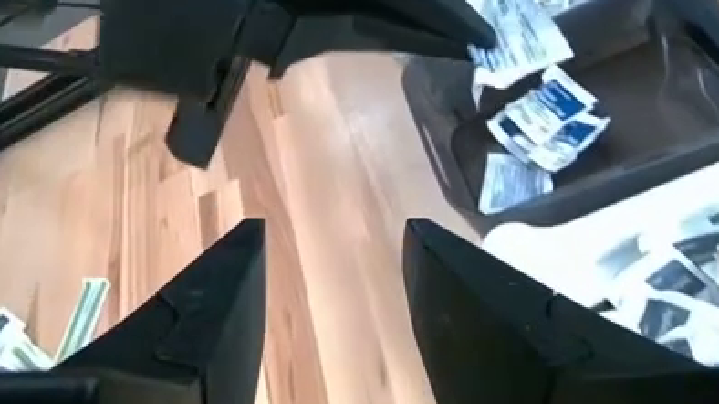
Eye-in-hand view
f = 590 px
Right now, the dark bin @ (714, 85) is 37.8 centimetres from the gripper tips.
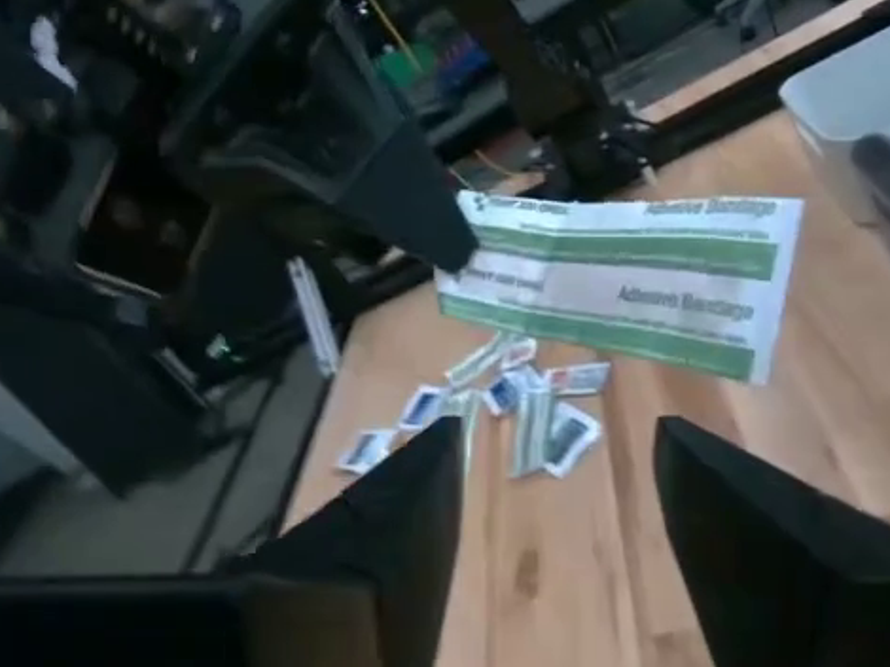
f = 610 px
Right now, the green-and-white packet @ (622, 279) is 4.1 centimetres from the gripper tips.
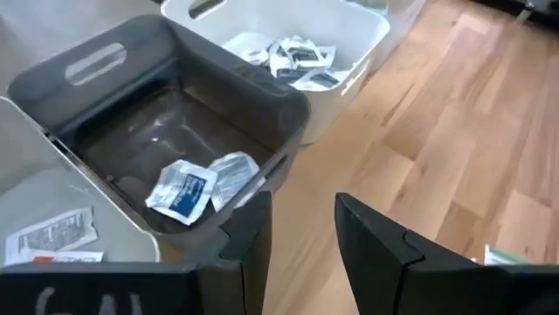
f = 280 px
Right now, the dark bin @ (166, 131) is 22.6 centimetres from the gripper tips.
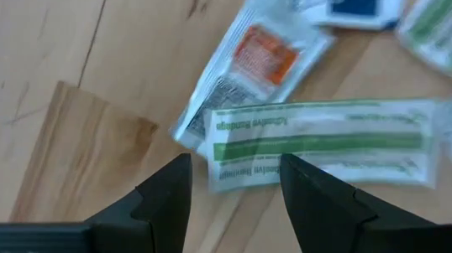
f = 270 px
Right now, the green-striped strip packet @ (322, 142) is 4.0 centimetres from the gripper tips.
